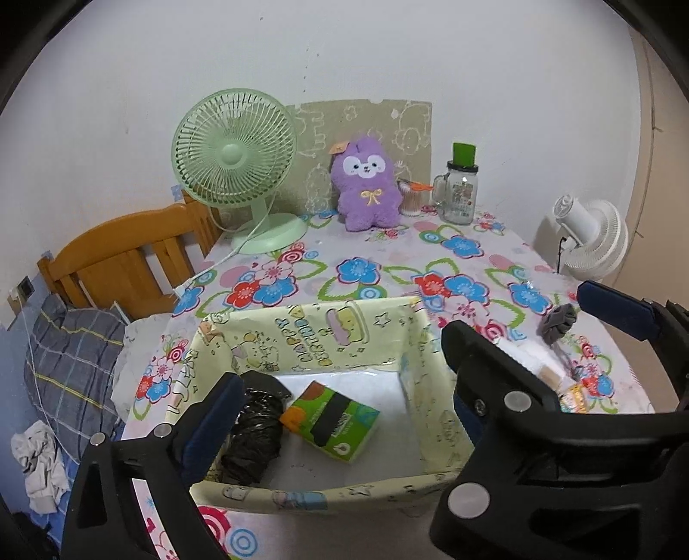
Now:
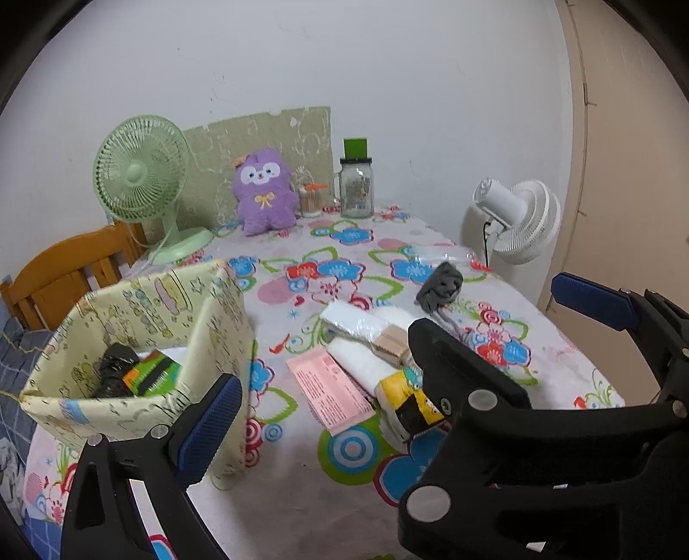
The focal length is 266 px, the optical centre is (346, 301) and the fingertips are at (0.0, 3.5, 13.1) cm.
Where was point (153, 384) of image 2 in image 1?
[335, 428]
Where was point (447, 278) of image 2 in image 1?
[570, 319]
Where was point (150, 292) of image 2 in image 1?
[318, 322]
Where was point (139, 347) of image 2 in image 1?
[279, 372]
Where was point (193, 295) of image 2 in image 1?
[374, 328]
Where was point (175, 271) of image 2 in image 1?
[358, 304]
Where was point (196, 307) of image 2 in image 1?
[373, 340]
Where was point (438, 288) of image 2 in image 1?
[560, 326]
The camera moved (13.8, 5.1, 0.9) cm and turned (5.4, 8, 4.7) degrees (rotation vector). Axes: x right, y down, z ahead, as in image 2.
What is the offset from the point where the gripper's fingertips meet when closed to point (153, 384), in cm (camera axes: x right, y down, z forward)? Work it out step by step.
In image 1: (335, 428)
Lens distortion: too large to triangulate
Depth ≈ 17.4 cm
Right of the camera ≈ -16.5 cm
Down from the camera ≈ 7.1 cm
From the fingertips = (right, down, depth) − fingertips = (-16.5, 7.1, 17.4) − (0.0, 3.5, 13.1) = (-16.5, 3.6, 4.3) cm
Between the fingers? no
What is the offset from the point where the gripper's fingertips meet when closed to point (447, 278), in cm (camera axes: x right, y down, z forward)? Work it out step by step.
In image 1: (570, 319)
Lens distortion: too large to triangulate
Depth ≈ 27.4 cm
Right of the camera ≈ 11.0 cm
Down from the camera ≈ -2.5 cm
From the fingertips = (right, down, depth) − fingertips = (11.0, -2.5, 27.4) − (0.0, 3.5, 13.1) = (11.0, -6.0, 14.3) cm
Between the fingers? no
